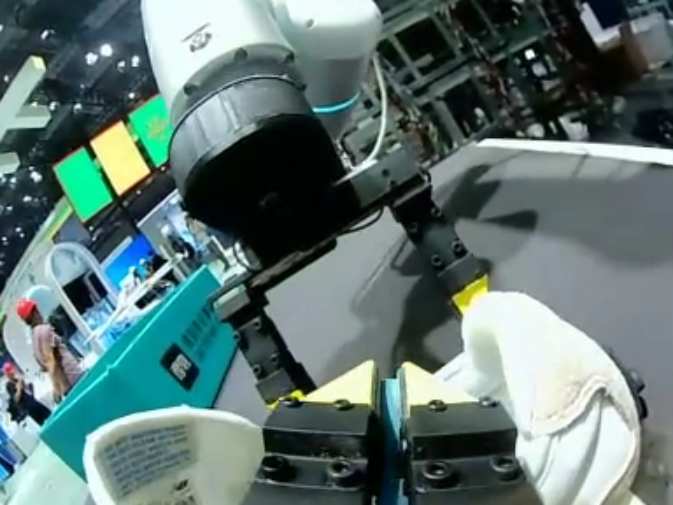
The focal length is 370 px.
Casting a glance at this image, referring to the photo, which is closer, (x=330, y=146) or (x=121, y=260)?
(x=330, y=146)

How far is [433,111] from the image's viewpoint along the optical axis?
2.156 m

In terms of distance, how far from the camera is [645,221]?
0.222 meters

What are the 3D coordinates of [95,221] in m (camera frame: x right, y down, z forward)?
(-4.643, -0.484, 5.974)

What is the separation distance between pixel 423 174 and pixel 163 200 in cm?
695.8

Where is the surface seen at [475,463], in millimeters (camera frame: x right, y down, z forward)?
(28, 47, 67)

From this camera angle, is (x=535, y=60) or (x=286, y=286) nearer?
(x=286, y=286)

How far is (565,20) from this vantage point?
6.046ft

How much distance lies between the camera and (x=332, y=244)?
207mm

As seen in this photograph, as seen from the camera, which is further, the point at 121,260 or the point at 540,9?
the point at 121,260

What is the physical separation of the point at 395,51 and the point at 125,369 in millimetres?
2242

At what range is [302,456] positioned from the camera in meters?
0.076

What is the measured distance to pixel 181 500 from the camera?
0.105 metres

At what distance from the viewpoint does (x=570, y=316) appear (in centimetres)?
21.3

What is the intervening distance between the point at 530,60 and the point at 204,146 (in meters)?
2.844

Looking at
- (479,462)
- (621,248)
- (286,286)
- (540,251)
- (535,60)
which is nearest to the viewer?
(479,462)

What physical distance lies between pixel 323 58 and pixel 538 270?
25.4cm

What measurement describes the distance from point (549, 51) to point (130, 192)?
6788mm

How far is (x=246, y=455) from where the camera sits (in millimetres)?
119

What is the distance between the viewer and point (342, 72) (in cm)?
29.3

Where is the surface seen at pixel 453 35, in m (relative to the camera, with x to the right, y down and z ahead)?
(0.688, -1.374, 1.979)

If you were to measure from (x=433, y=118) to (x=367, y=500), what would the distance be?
7.726ft

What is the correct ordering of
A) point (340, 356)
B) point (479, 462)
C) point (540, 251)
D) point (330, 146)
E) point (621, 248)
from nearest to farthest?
point (479, 462) < point (330, 146) < point (621, 248) < point (540, 251) < point (340, 356)
